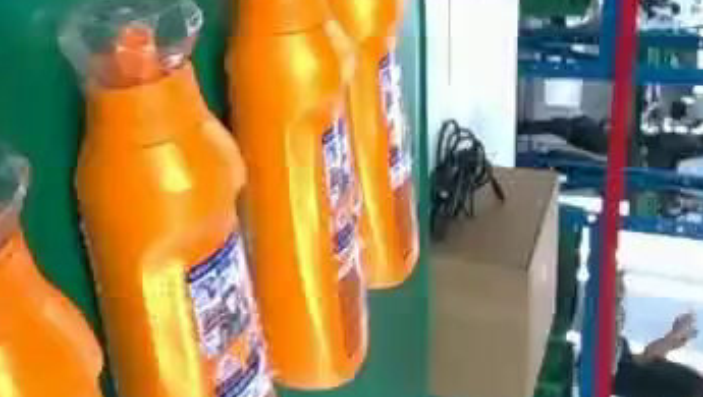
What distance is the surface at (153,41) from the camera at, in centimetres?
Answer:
Approximately 33.8 centimetres.
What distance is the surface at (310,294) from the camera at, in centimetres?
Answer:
Approximately 52.9 centimetres.
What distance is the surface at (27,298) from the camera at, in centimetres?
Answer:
Approximately 28.3 centimetres.
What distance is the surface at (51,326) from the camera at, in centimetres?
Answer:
Approximately 29.2 centimetres.
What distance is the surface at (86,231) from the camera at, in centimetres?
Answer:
Approximately 37.8 centimetres.
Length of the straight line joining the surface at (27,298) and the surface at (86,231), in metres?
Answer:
0.098 metres or so.
